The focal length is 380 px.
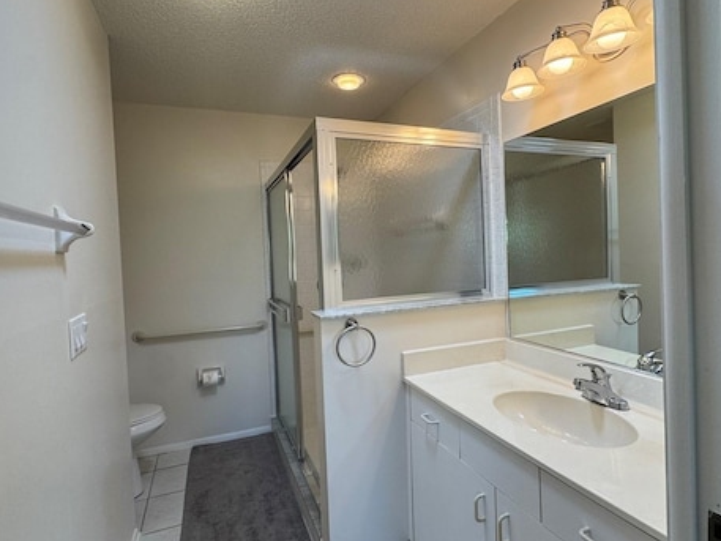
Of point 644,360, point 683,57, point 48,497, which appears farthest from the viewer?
point 644,360

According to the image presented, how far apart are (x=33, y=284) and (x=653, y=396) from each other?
1.84 m

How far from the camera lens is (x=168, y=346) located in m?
2.83

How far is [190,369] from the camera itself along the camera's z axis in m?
2.89

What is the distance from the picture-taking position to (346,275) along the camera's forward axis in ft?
5.60

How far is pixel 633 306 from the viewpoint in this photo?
1.36 meters

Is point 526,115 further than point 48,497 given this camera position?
Yes

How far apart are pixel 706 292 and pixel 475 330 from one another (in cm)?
138

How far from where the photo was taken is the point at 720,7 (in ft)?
1.43

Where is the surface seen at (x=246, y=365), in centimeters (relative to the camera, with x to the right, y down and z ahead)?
(-89, 74, 304)

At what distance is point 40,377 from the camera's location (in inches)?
38.7

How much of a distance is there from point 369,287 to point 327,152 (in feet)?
2.07

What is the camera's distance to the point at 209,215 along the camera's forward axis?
2.90m

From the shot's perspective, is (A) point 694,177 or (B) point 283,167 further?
(B) point 283,167

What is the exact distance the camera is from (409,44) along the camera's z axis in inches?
80.2

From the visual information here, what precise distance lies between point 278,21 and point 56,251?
1.41 meters

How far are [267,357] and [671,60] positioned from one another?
3.02 metres

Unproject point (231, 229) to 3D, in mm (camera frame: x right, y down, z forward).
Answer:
(-994, -321, 2964)

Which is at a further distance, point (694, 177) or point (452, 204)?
point (452, 204)

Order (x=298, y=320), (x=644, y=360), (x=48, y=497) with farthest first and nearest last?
(x=298, y=320), (x=644, y=360), (x=48, y=497)

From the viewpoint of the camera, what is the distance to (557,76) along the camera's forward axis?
4.78 ft

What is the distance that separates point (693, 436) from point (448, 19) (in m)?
1.95

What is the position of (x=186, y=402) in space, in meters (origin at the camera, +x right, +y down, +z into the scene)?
(-1.28, 0.98, 2.88)
